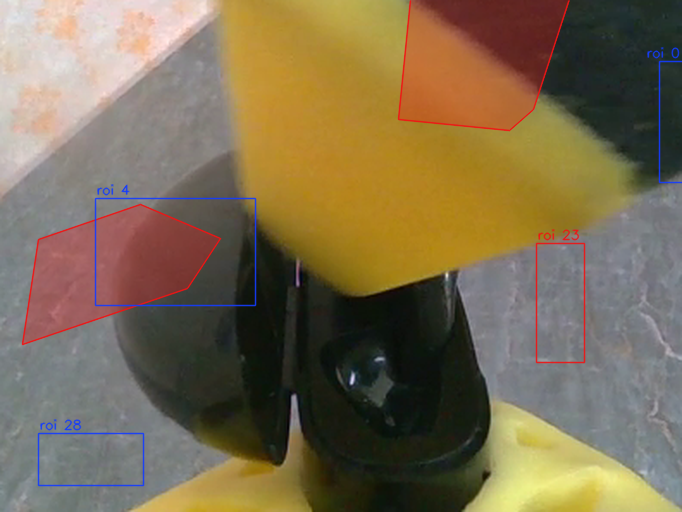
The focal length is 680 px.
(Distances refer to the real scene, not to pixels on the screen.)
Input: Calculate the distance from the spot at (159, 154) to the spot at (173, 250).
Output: 58.7 centimetres
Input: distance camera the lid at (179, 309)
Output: 6.4 centimetres
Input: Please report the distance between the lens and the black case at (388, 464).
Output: 6.7 centimetres
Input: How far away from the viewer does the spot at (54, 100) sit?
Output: 65.8 centimetres
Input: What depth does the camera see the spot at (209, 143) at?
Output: 62.8 centimetres
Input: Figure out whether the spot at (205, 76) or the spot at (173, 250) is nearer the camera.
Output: the spot at (173, 250)
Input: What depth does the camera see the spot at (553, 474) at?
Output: 7.1 centimetres
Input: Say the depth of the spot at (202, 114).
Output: 66.0 centimetres
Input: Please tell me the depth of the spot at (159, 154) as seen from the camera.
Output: 62.9 centimetres
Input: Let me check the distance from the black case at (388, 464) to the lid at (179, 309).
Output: 2.5 centimetres
